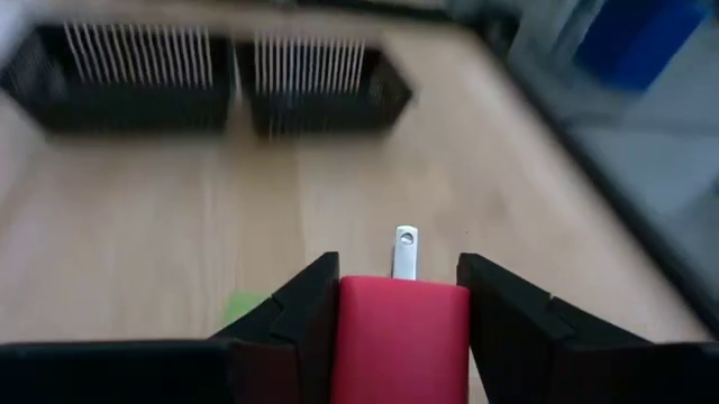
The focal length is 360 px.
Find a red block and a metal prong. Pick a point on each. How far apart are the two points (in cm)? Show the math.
Red block: at (401, 326), depth ≈ 7.3 cm
Metal prong: at (406, 249), depth ≈ 9.4 cm
Offset across the image ≈ 1.3 cm
Depth offset = 9.4 - 7.3 = 2.1 cm
Total distance = √(offset across the image² + depth offset²) = √(1.3² + 2.1²) = 2.5 cm
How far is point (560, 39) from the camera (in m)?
2.617
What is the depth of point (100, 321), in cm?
19.7
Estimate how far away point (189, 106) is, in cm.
27.4
